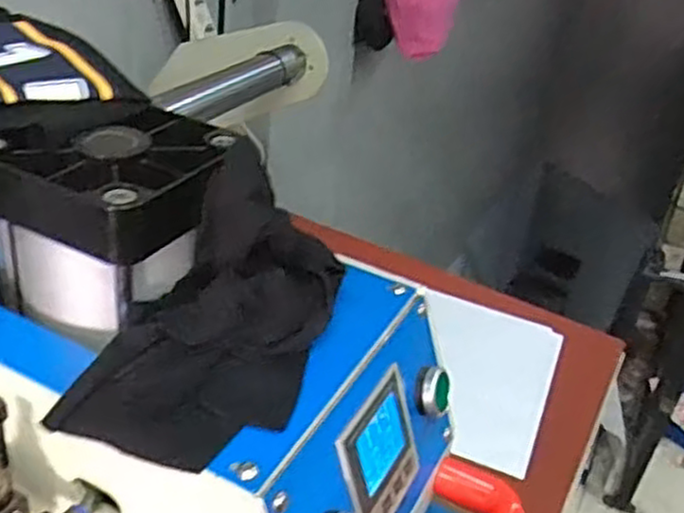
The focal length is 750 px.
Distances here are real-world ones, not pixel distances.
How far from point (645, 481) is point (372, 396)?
207.8cm

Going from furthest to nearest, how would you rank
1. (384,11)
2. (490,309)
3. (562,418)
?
(384,11) > (490,309) > (562,418)

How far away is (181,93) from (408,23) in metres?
1.030

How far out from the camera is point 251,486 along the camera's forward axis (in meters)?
0.315

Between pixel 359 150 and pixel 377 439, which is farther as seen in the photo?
pixel 359 150

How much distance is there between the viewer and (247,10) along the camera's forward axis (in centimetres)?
151.4

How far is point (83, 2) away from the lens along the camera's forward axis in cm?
102.8

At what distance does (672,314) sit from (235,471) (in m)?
2.310

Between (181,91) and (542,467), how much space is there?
673mm

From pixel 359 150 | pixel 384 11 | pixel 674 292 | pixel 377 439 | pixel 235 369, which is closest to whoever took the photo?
pixel 235 369

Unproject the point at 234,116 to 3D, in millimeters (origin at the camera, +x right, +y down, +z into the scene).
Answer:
(-158, -205, 1099)

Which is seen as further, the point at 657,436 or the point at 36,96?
the point at 657,436

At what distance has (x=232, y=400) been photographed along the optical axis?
0.348 meters

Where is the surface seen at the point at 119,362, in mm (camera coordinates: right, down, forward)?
(-100, 48, 339)

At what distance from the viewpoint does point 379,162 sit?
6.998 feet

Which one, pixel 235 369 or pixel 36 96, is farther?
pixel 36 96

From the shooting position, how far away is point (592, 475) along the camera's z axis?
2.234 meters

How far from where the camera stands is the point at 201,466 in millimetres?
313

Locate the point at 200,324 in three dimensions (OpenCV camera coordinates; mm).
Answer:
(-67, 32, 357)

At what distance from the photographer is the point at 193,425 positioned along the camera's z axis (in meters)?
0.332

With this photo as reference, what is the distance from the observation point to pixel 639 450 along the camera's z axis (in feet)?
7.363

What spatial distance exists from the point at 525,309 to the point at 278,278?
816 millimetres

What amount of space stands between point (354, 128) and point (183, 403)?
181.4 centimetres
